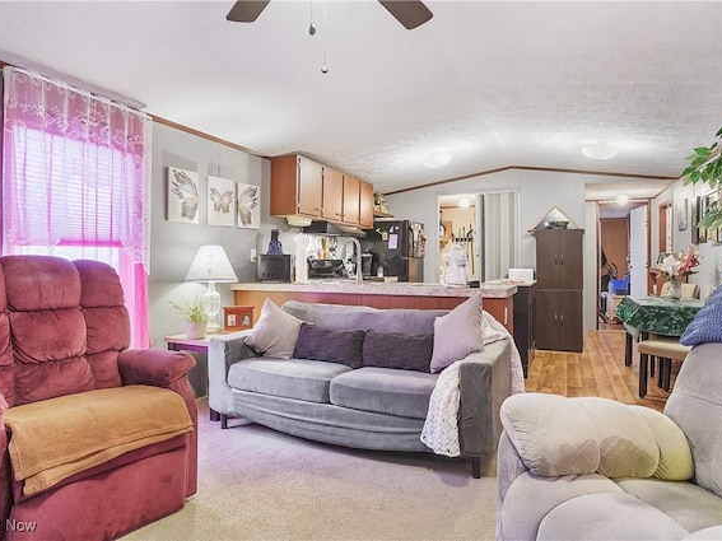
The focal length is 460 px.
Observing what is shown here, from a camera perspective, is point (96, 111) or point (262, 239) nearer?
point (96, 111)

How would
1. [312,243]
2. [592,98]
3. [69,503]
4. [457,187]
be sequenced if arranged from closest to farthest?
[69,503]
[592,98]
[312,243]
[457,187]

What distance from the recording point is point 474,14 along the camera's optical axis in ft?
8.23

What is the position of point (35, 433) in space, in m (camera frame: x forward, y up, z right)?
(1.70, -0.60, -1.19)

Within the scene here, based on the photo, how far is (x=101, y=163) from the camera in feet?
10.2

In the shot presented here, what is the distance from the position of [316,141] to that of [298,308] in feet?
5.81

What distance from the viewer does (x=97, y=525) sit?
1.84 metres

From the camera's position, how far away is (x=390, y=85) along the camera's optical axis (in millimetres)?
3462

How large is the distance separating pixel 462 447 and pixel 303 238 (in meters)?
2.87

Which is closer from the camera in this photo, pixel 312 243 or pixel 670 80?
pixel 670 80

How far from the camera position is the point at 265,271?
452 centimetres

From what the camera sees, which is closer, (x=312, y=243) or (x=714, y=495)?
(x=714, y=495)

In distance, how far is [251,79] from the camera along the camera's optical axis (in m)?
3.11

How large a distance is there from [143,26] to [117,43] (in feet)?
0.79

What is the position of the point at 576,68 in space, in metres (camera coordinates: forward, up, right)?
(3.02, 1.35, 1.44)

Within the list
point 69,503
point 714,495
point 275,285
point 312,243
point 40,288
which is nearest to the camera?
point 714,495

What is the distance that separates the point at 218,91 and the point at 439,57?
1.55 meters

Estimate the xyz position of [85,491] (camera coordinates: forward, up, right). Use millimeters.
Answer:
(1819, -868, -1076)

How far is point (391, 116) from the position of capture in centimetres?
411

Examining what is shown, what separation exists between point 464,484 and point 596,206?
693 centimetres

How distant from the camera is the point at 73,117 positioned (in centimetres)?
290

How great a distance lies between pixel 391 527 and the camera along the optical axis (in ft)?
6.50

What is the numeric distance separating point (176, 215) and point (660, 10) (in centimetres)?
347
